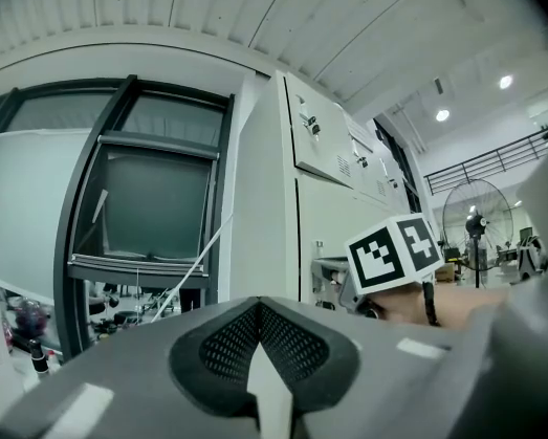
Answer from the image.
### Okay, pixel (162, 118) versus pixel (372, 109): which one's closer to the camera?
Pixel (162, 118)

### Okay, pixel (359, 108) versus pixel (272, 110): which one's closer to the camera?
Pixel (272, 110)

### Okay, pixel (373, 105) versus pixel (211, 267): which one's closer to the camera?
Pixel (211, 267)

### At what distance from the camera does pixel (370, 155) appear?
26.3 inches

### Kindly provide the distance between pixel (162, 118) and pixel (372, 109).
81.4 inches

